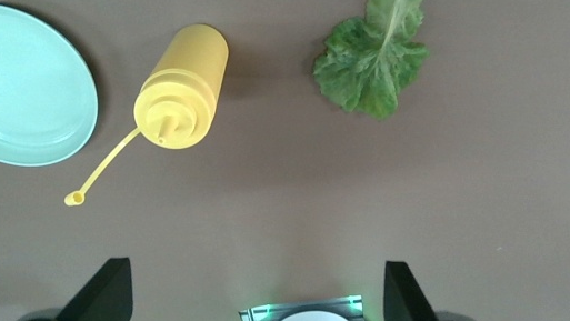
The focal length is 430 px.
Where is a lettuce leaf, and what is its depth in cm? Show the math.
Position in the image: (375, 52)
Opposite edges: (345, 21), (419, 67)
Span in pixels = √((419 - 345)² + (67 - 21)²) = 87 px
Actual span ≈ 10.4 cm
Depth = focal length · actual span / span in pixels = 430 · 10.4 / 87 = 51.4 cm
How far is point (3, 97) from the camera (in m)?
0.503
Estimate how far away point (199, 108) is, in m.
0.340
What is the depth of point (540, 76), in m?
0.511
